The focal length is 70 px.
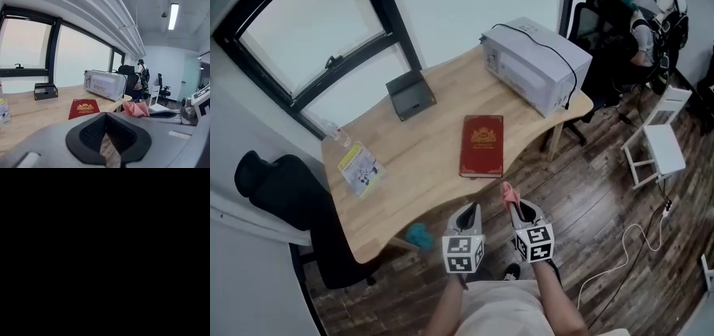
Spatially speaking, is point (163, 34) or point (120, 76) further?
point (163, 34)

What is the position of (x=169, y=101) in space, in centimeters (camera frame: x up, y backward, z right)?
(-83.2, -254.6, 289.5)

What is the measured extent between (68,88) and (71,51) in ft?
2.462

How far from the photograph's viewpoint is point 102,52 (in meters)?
1.857

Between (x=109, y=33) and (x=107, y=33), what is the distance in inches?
4.91

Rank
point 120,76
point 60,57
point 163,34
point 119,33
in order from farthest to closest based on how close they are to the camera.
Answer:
point 163,34, point 119,33, point 60,57, point 120,76

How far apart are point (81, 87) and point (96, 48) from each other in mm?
1180

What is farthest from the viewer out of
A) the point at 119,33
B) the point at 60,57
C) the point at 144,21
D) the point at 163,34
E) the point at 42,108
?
the point at 163,34

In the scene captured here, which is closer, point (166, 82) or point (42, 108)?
point (42, 108)

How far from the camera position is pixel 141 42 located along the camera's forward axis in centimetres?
185.5

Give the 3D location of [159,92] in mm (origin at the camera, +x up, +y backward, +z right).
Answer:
(-411, -2618, 2353)

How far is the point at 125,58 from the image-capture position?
9.392ft

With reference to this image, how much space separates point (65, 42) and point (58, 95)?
988mm

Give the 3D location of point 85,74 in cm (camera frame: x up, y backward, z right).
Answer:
(11.1, -80.8, -22.3)

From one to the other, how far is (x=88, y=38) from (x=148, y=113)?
170.9 cm

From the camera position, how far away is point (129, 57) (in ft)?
9.159

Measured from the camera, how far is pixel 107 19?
1082 millimetres

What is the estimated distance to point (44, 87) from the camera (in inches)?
22.77

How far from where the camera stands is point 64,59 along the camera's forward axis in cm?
112.0

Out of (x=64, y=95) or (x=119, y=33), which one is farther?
(x=119, y=33)

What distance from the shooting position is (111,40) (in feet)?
5.312

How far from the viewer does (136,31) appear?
1.343 meters

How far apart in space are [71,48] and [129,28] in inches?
54.00
